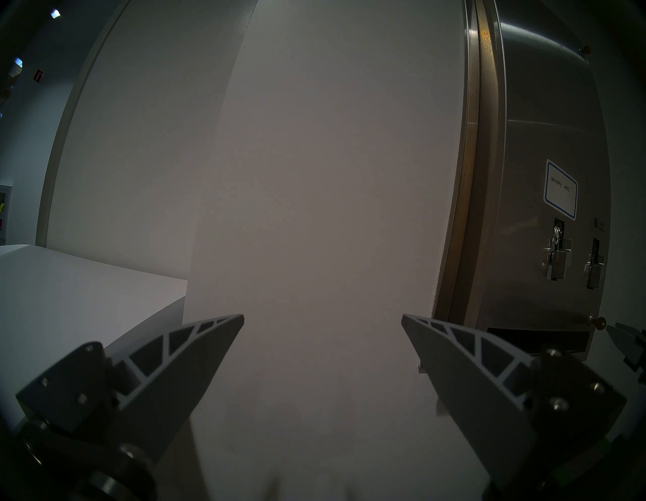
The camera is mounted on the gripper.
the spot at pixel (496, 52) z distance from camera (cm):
25.1
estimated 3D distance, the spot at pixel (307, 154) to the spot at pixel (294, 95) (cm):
6.5
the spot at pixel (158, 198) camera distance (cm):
46.5
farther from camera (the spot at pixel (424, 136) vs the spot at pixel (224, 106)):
spot at pixel (424, 136)
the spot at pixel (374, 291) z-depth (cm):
27.6
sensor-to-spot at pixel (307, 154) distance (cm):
25.0
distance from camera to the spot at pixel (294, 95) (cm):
24.4
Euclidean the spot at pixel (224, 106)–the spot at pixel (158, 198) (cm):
33.0
